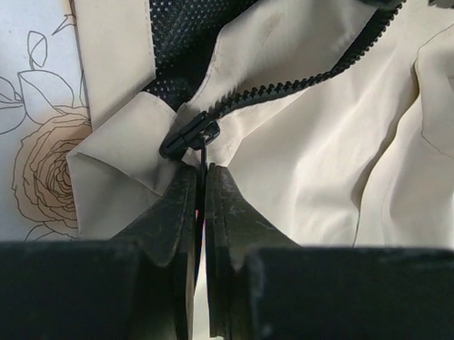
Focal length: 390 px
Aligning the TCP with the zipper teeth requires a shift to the right.
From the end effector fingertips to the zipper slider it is 0.021 meters.
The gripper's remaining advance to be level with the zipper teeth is 0.031 meters.
